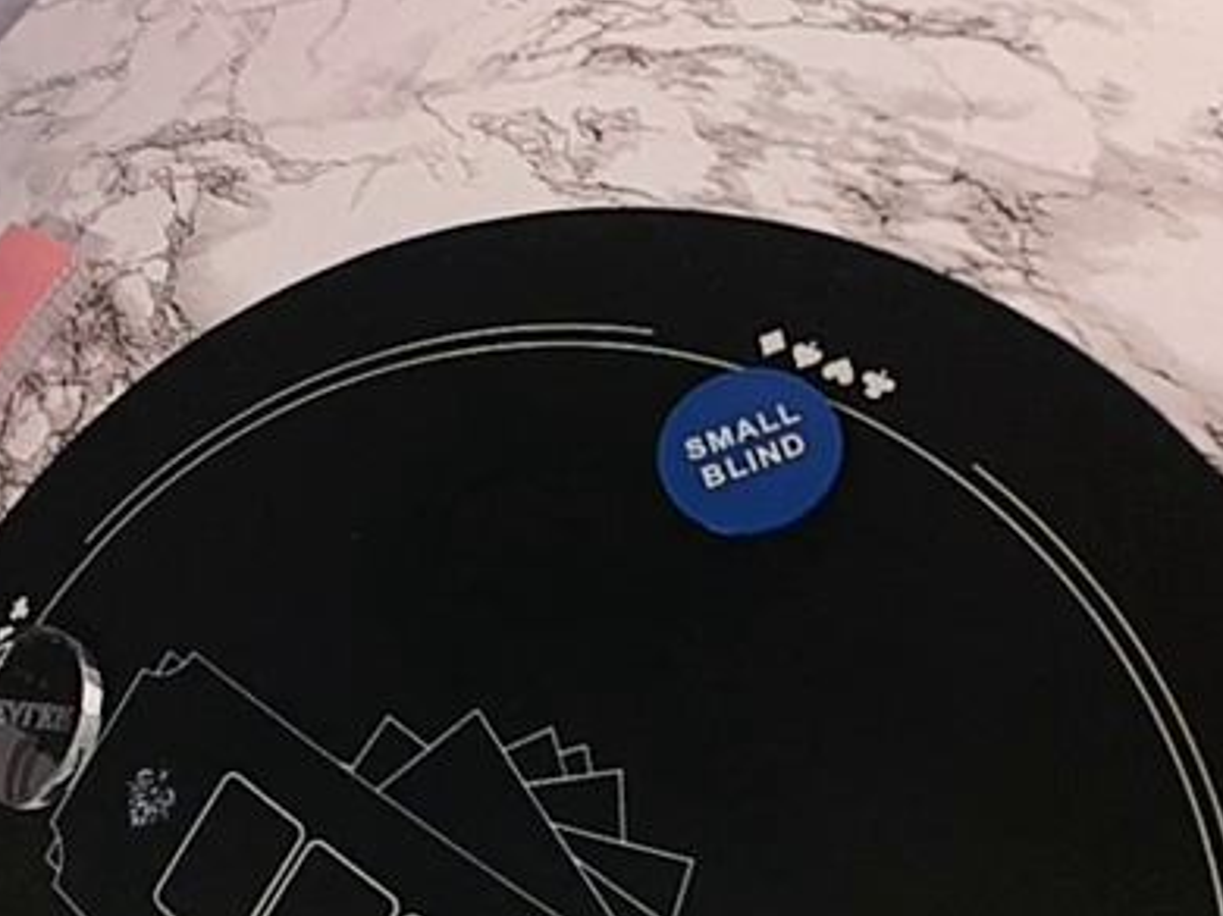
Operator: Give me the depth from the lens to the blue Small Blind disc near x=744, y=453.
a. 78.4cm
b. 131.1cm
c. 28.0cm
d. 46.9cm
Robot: c
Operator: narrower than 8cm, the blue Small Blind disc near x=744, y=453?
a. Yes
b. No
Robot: a
